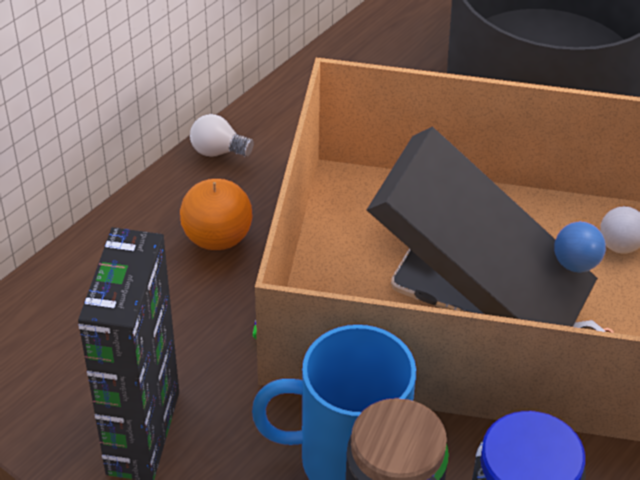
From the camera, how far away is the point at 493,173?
1.28 metres

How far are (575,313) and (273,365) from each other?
0.24 m

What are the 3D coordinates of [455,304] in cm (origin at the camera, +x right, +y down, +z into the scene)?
(11.2, 5.3, 118.2)

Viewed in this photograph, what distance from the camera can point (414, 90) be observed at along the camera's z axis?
48.18 inches

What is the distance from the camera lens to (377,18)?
1.45 metres

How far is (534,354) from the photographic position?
3.450 ft

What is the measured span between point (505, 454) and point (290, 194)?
0.946 ft

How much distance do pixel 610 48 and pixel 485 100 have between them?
125mm

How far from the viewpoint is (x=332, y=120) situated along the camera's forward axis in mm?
1266

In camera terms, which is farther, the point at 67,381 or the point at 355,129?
the point at 355,129

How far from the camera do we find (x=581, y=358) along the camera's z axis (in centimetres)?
104.6

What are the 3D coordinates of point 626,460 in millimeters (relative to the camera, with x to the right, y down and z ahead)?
(234, 168, 1095)

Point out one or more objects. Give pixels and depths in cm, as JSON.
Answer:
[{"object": "mug", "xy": [343, 382], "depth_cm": 108.3}, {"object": "bulb", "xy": [218, 137], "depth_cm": 128.4}]

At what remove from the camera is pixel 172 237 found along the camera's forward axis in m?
1.24

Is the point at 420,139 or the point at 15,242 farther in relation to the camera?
the point at 15,242

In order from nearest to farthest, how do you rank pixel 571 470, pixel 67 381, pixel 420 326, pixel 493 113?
1. pixel 571 470
2. pixel 420 326
3. pixel 67 381
4. pixel 493 113

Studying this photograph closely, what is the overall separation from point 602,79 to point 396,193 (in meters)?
0.29

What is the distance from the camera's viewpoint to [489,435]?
0.99 m
